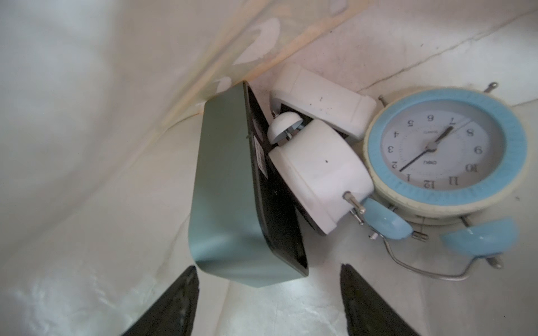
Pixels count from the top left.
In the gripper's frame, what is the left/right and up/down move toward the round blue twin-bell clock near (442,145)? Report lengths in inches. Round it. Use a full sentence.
The alignment correction needed for the round blue twin-bell clock near (442,145) in the end effector's frame is 4 inches to the right and 2 inches up.
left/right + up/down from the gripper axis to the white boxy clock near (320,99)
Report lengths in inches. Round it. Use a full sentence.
To center the white boxy clock near (320,99) on the tool axis, the gripper moves 2 inches to the right and 3 inches up.
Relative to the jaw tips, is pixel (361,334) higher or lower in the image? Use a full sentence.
Pixel (361,334) is lower in the image.
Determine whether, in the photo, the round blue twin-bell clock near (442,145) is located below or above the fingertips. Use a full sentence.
The round blue twin-bell clock near (442,145) appears above the fingertips in the photo.
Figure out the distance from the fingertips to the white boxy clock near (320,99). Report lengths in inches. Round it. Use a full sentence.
The distance from the fingertips to the white boxy clock near (320,99) is 5 inches.
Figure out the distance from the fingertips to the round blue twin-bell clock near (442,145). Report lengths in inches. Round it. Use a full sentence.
The distance from the fingertips to the round blue twin-bell clock near (442,145) is 5 inches.
